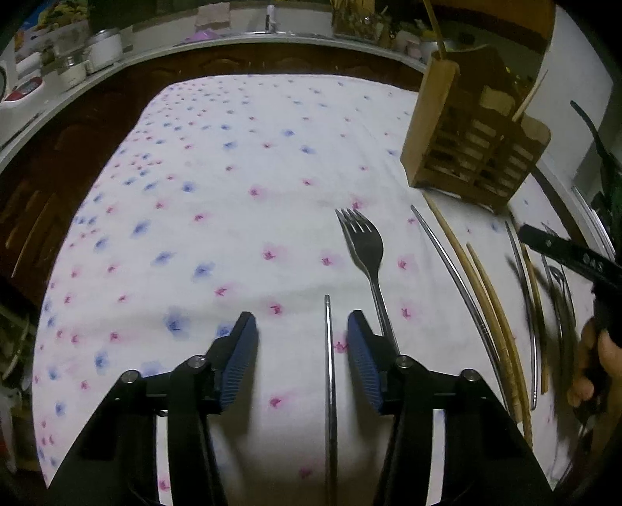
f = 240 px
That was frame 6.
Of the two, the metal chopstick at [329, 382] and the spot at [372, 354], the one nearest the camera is the spot at [372, 354].
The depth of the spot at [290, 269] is 6.1 inches.
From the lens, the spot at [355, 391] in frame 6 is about 4.6 inches away.
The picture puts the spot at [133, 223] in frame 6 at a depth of 6.4 inches.
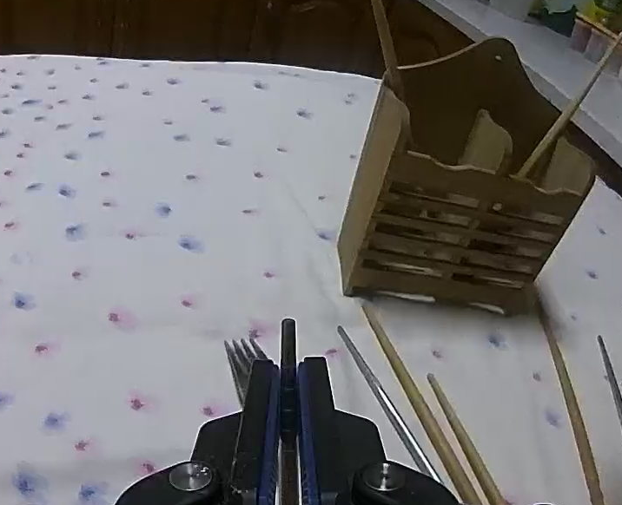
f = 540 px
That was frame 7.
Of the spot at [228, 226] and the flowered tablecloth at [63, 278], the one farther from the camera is the spot at [228, 226].
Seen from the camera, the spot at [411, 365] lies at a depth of 13.2 inches.
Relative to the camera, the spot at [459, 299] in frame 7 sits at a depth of 15.2 inches.
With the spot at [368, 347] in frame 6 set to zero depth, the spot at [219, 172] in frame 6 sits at 4.4 inches.
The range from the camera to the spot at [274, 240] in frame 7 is 15.6 inches.
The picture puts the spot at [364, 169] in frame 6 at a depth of 8.8 inches.
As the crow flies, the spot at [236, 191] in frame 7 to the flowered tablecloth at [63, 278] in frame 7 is 6.5 inches.
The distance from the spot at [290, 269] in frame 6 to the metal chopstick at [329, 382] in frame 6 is 2.9 inches.
